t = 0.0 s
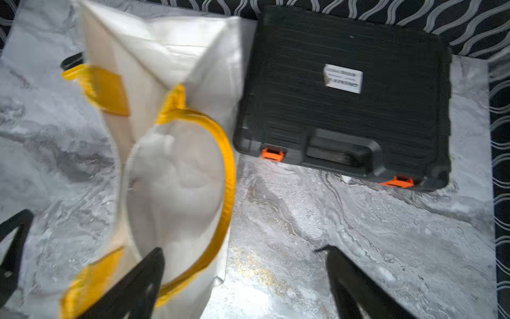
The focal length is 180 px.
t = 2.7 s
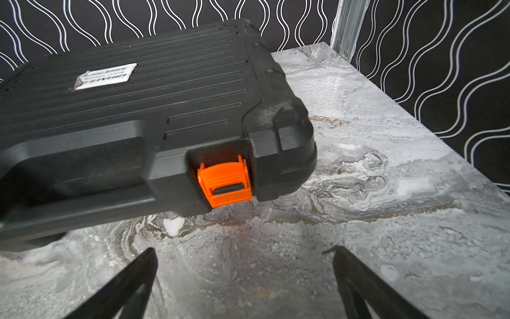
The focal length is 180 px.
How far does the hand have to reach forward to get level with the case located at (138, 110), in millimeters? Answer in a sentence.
The approach depth from the fingertips to the case located at (138, 110) is about 94 mm.
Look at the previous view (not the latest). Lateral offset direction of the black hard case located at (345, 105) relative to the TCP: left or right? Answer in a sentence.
To reach the black hard case located at (345, 105), the hand has to go right.
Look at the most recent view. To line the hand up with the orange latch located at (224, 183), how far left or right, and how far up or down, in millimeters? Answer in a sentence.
Before approaching the orange latch located at (224, 183), the arm must first move 19 mm to the left and 10 mm up.
